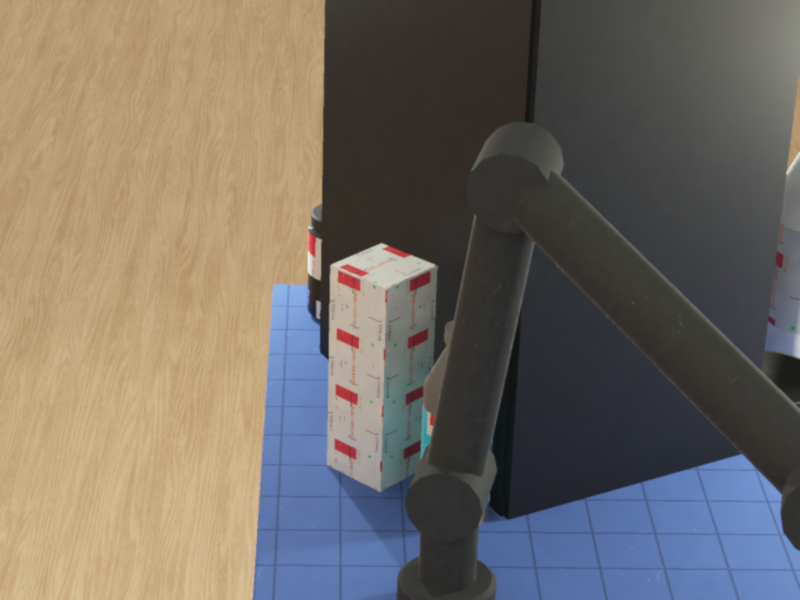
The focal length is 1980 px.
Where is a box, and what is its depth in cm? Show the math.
Position in the image: (379, 363)
Edges: (379, 491), (384, 245)
Span in the image = sqrt((384 - 379)**2 + (491 - 245)**2) = 246 px
Actual span ~ 22.0 cm
Depth = focal length * actual span / span in the image = 1980 * 22.0 / 246 = 177.1 cm
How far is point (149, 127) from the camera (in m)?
4.322
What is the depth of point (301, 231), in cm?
384.7
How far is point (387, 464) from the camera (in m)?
1.769
